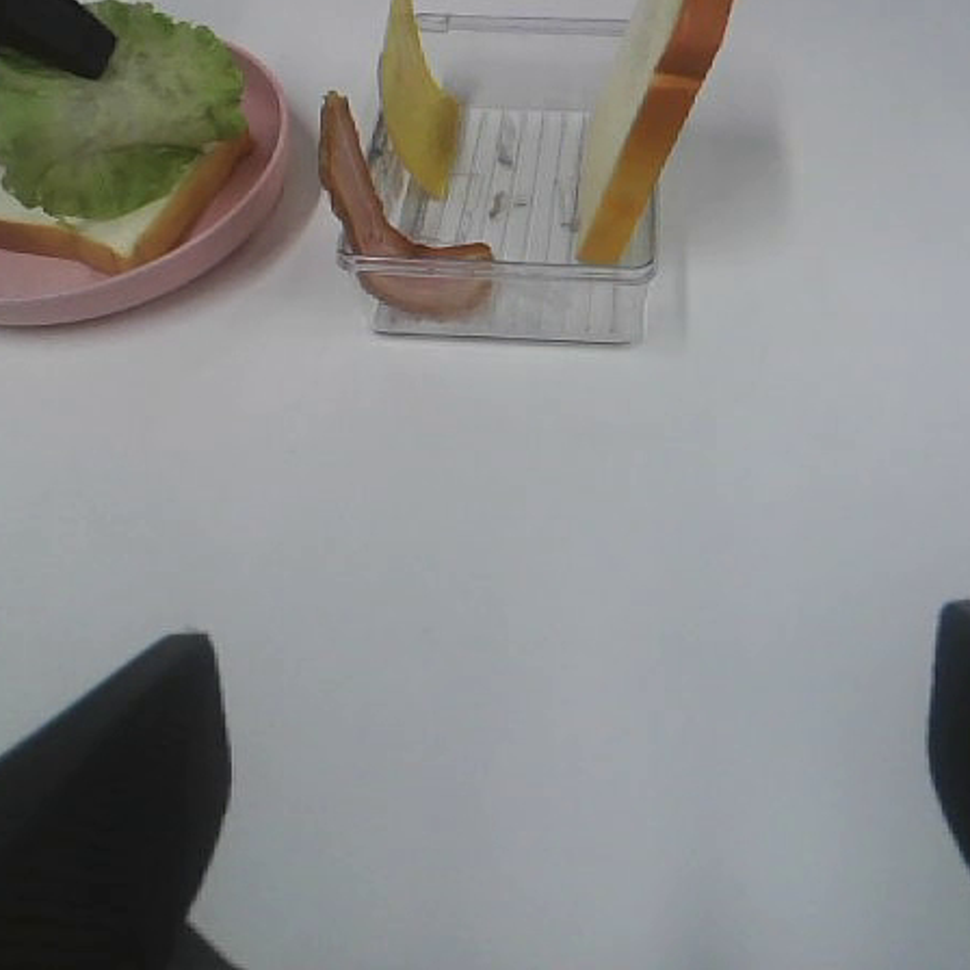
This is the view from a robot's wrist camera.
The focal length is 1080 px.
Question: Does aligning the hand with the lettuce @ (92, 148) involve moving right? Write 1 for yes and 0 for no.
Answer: 0

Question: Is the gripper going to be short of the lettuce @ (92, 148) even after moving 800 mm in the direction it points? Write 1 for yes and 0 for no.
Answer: 0

